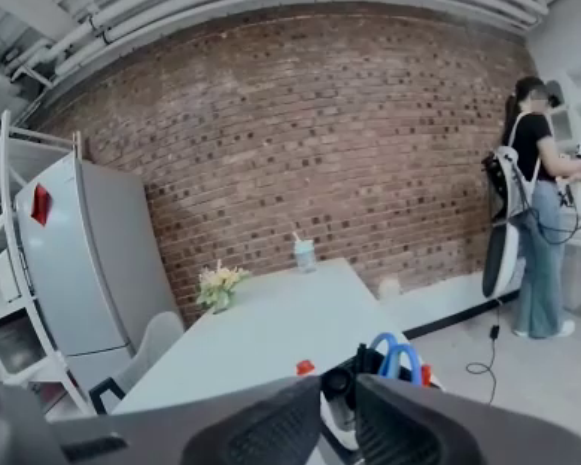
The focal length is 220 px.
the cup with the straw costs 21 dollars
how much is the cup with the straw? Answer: it costs 21 dollars.
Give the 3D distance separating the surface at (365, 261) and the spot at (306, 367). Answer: About 4.3 feet.
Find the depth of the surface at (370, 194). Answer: About 4.5 feet.
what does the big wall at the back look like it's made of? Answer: brick
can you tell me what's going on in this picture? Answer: it's a wide-angle view of a room with a white table holding flowers and a cup, a fridge on the left, and a person wearing a backpack-like rig standing on the right.
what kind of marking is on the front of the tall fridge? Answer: a red diamond-shaped decoration
